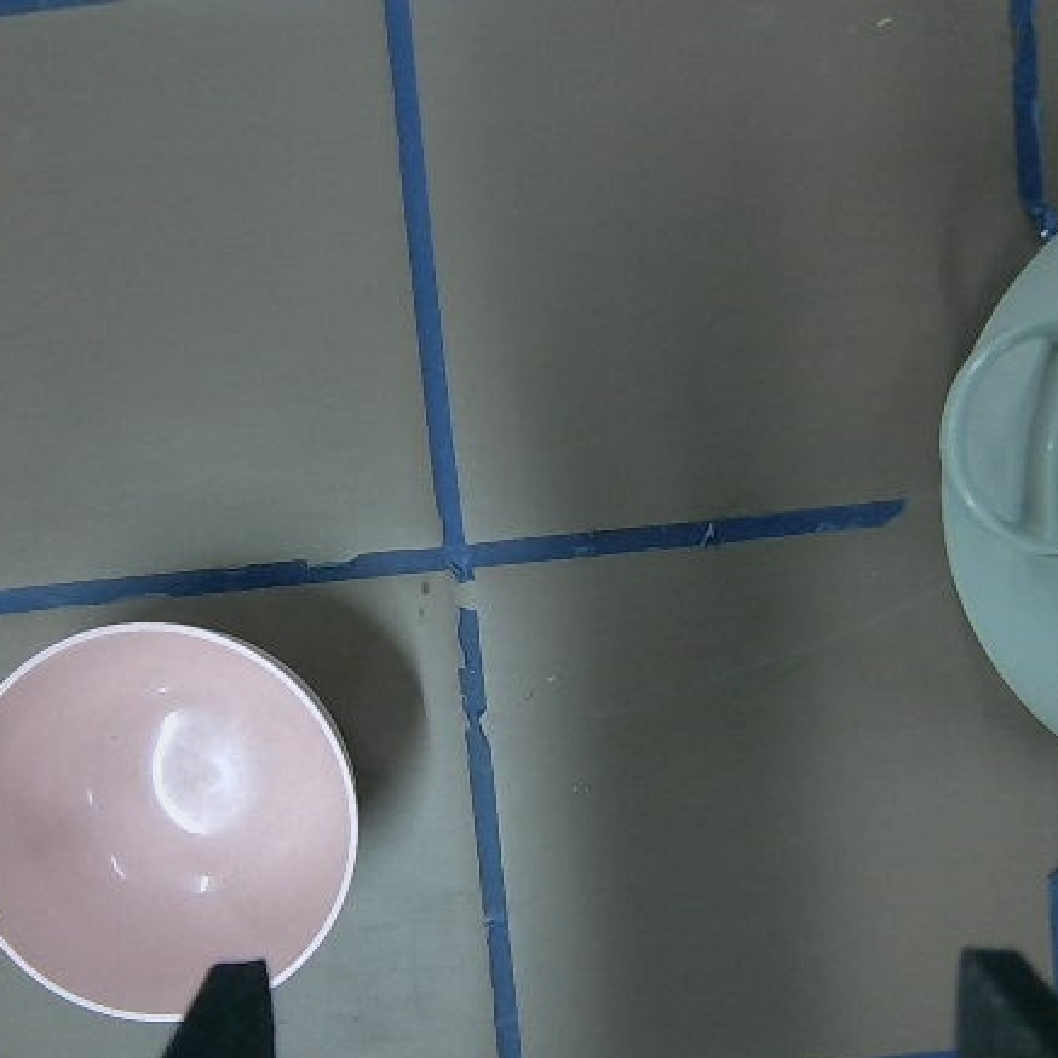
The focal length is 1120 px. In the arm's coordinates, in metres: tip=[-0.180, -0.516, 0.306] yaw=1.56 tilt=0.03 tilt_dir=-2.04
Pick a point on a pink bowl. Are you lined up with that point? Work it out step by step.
Pink bowl: at (156, 800)
Going straight down, the gripper lands at: (569, 654)
Error right in the picture ≈ -0.173 m
Error up in the picture ≈ -0.060 m
Picture right, in the arm's axes = (cos(yaw), sin(yaw)) = (cos(1.56), sin(1.56)) = (0.011, 1.000)
Picture up, in the arm's axes = (-sin(yaw), cos(yaw)) = (-1.000, 0.011)
Move = error right · picture right + error up · picture up = -0.173 · (0.011, 1.000) + (-0.060) · (-1.000, 0.011) = (0.058, -0.174) m
Target = tip + move = (-0.180, -0.516) + (0.058, -0.174) = (-0.122, -0.690) m
Distance to move = √(0.058² + (-0.174)²) = 0.183 m
Lined up (within 0.02 m)? 0.183 ≥ 0.02, so no
